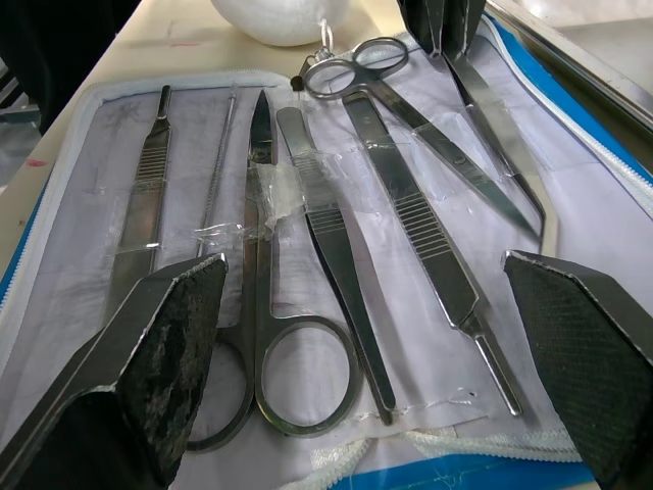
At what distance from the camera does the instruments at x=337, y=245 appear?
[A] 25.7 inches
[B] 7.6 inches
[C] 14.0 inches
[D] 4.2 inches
D

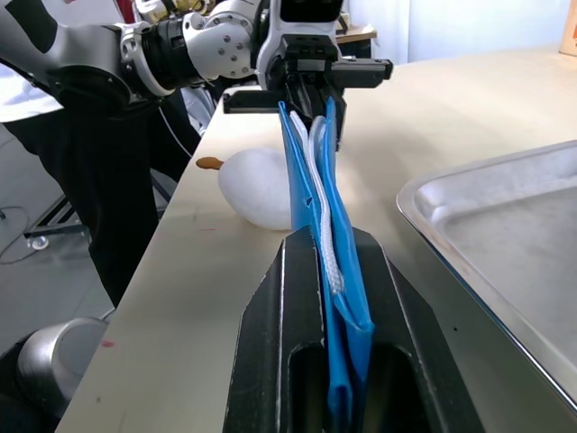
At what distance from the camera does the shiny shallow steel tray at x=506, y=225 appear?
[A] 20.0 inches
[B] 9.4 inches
B

